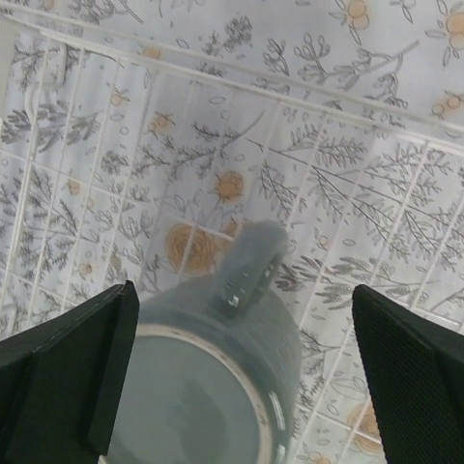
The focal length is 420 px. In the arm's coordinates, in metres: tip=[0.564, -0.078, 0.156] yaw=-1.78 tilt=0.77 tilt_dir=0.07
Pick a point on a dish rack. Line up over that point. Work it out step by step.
Dish rack: pixel (214, 130)
Spot straight below the gripper: (263, 269)
Error right in the image ≈ -0.058 m
Error up in the image ≈ 0.072 m
Image right, in the arm's axes = (cos(yaw), sin(yaw)) = (cos(-1.78), sin(-1.78)) = (-0.208, -0.978)
Image up, in the arm's axes = (-sin(yaw), cos(yaw)) = (0.978, -0.208)
Move = error right × image right + error up × image up = -0.058 × (-0.208, -0.978) + 0.072 × (0.978, -0.208) = (0.082, 0.042) m
New position = tip + move = (0.564, -0.078) + (0.082, 0.042) = (0.646, -0.036) m
Distance to move = √(0.082² + 0.042²) = 0.092 m
Lined up already (within 0.02 m)? 0.092 ≥ 0.02, so no
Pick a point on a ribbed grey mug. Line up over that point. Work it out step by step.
Ribbed grey mug: pixel (214, 371)
Spot straight below the gripper: (263, 269)
Error right in the image ≈ -0.013 m
Error up in the image ≈ -0.036 m
Image right, in the arm's axes = (cos(yaw), sin(yaw)) = (cos(-1.78), sin(-1.78)) = (-0.208, -0.978)
Image up, in the arm's axes = (-sin(yaw), cos(yaw)) = (0.978, -0.208)
Move = error right × image right + error up × image up = -0.013 × (-0.208, -0.978) + (-0.036) × (0.978, -0.208) = (-0.033, 0.020) m
New position = tip + move = (0.564, -0.078) + (-0.033, 0.020) = (0.531, -0.058) m
Distance to move = √((-0.033)² + 0.020²) = 0.039 m
Lined up already (within 0.02 m)? 0.039 ≥ 0.02, so no
